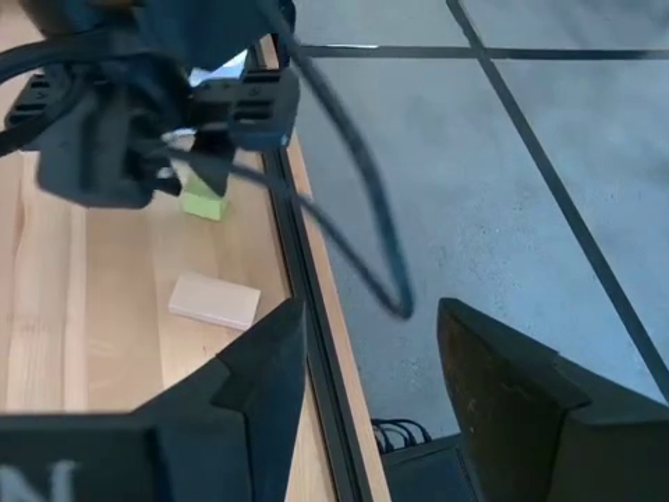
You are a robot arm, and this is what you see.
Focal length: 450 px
pixel [392, 31] farther than pixel [382, 140] by:
0.31 m
pixel [130, 151] farther than pixel [443, 338] by:
0.13 m
d(pixel [443, 338], pixel [130, 151]):
0.20 m
viewer distance to pixel [560, 258]:
1.45 m
pixel [480, 278] z distance from camera:
1.36 m
